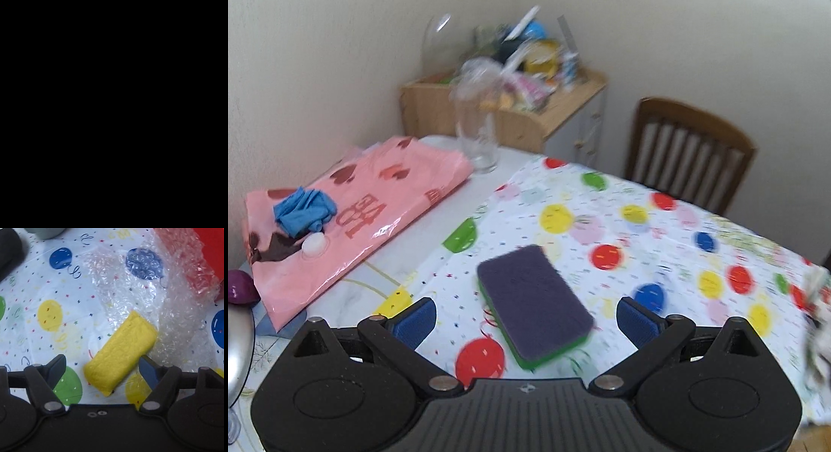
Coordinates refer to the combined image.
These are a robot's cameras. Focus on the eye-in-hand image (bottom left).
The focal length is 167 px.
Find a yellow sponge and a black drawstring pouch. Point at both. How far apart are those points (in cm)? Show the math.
Yellow sponge: pixel (120, 352), depth ≈ 17.0 cm
Black drawstring pouch: pixel (5, 254), depth ≈ 24.5 cm
Offset across the image ≈ 24.3 cm
Depth offset = 24.5 − 17.0 = 7.5 cm
Distance = √(offset across the image² + depth offset²) = √(24.3² + 7.5²) = 25.4 cm
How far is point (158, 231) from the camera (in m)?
0.173
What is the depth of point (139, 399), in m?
0.166
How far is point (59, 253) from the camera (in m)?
0.245
